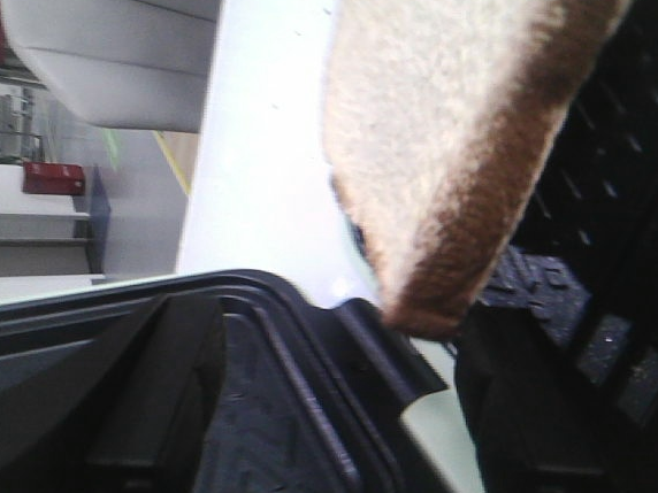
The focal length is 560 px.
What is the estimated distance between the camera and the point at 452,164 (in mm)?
105

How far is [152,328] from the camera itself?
0.336ft

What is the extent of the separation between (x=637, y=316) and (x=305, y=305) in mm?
113

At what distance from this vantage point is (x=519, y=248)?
0.164m

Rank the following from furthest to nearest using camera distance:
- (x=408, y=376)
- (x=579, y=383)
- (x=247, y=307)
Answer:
(x=247, y=307) > (x=408, y=376) > (x=579, y=383)

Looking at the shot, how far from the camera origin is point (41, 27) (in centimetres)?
109.2

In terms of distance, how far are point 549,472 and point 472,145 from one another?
2.13 inches

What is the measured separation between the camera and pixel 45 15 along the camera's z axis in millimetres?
1088

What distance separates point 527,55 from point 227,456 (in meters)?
0.145

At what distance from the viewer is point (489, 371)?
0.093m

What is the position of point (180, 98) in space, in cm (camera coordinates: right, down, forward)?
(-31.4, -31.3, 118.6)

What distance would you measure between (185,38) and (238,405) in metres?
1.142

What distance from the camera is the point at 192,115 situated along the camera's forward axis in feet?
3.919

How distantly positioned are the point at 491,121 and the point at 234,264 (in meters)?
0.417

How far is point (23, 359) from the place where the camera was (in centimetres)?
19.0

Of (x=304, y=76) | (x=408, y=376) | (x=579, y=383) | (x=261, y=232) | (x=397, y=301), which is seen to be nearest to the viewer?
(x=579, y=383)

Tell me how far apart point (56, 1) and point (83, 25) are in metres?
0.061

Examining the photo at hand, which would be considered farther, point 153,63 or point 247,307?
point 153,63

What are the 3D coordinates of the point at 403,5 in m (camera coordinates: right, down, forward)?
(0.016, -0.052, 0.118)

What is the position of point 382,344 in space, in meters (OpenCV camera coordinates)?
(0.019, 0.034, 0.198)

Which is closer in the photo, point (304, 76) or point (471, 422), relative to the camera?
point (471, 422)

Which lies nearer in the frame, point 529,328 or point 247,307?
point 529,328

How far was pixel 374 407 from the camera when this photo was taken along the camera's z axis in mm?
179
